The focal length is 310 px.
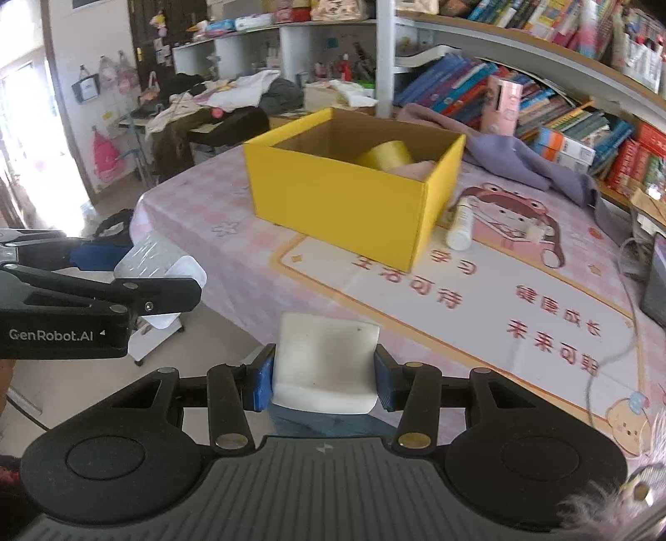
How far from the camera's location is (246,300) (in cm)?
41.1

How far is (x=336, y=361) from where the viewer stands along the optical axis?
12.2cm

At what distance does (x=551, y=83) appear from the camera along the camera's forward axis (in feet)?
1.52

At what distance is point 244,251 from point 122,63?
2.58 m

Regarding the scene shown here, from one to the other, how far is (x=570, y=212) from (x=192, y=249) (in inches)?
27.21

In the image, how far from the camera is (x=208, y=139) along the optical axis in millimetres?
751

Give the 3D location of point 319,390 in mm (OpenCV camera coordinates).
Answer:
(-1, 44, 116)

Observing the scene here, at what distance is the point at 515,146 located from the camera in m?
0.52

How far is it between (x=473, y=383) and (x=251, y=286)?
0.33 m

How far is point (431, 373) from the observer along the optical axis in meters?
0.09

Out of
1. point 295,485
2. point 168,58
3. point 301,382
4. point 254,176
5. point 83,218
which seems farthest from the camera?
point 83,218

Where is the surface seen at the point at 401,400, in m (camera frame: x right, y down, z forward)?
(0.025, 0.040, 0.092)

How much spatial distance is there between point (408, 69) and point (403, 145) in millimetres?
465

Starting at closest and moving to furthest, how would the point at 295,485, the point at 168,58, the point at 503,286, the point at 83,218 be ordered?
the point at 295,485 < the point at 503,286 < the point at 168,58 < the point at 83,218

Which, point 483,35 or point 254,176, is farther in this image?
point 483,35

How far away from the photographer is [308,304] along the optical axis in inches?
12.77

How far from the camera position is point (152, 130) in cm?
82.8

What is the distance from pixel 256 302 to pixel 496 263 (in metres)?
0.32

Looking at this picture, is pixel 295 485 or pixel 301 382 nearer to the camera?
pixel 295 485

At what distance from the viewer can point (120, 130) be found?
1.90 metres

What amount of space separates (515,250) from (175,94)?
1.14 m

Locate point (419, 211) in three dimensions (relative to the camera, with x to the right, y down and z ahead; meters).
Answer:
(0.093, -0.065, 0.289)
